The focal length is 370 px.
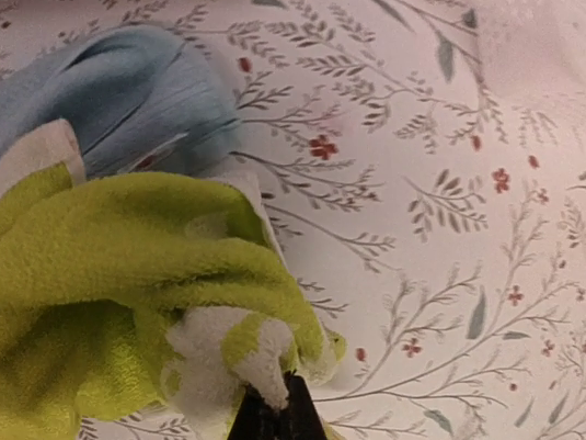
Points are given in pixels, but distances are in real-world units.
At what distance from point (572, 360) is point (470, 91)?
0.759 feet

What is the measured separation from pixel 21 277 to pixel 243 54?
0.531ft

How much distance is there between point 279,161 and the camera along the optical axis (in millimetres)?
196

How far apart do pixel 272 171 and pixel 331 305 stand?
78 millimetres

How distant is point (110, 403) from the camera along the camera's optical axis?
0.390ft

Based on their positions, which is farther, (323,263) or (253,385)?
(323,263)

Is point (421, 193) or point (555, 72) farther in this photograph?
point (421, 193)

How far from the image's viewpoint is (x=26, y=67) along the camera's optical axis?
158 mm

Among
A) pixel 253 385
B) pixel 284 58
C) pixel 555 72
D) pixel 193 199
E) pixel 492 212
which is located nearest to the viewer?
pixel 253 385

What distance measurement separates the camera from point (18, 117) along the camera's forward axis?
0.132 metres

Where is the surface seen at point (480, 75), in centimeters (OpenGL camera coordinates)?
(13.3, 10.0, -22.7)

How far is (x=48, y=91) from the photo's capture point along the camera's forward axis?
14.1cm

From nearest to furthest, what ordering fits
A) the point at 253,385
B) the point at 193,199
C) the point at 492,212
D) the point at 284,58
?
the point at 253,385 → the point at 193,199 → the point at 284,58 → the point at 492,212

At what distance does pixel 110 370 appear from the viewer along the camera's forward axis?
0.117 metres

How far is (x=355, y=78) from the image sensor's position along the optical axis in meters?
0.208

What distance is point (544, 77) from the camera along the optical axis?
0.159 m

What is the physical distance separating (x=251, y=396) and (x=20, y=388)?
0.334 feet

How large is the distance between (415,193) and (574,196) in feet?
0.516

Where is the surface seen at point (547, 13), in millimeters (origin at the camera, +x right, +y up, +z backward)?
(119, 92, -126)

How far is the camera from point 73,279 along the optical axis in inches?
3.80

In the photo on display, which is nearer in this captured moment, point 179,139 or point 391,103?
point 179,139

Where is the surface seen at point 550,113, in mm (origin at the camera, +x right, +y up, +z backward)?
(205, 81, -240)

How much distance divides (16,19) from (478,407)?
40.0 cm
